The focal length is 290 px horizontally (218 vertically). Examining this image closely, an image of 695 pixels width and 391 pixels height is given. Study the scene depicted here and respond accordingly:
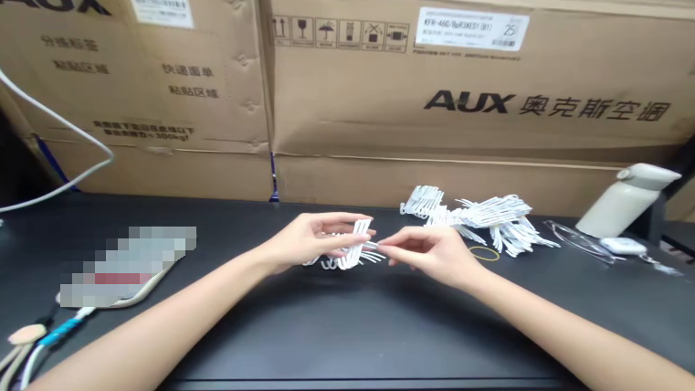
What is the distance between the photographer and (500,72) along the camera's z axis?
0.426 m

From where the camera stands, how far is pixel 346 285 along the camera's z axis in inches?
13.97

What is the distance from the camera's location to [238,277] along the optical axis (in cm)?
26.5

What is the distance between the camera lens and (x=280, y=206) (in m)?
0.573

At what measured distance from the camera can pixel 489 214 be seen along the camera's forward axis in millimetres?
440

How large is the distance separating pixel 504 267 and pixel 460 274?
18.8cm

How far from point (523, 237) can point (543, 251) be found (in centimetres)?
6.3

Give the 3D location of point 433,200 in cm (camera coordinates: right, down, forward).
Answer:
(15.8, 1.2, 51.9)

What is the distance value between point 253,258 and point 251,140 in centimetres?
30.4

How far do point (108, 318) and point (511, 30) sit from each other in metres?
0.656

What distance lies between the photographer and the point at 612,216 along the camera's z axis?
497 mm

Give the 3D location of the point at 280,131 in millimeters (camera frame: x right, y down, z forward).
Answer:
(-106, -133, 487)

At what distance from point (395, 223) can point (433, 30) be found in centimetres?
38.3

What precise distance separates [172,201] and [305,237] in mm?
403

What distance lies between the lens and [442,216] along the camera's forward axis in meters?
0.467

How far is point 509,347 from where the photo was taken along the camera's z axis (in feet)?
0.857

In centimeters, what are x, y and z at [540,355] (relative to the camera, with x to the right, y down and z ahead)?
(19.6, 21.4, 25.8)

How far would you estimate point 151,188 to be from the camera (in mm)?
579

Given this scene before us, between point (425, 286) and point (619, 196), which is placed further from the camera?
point (619, 196)
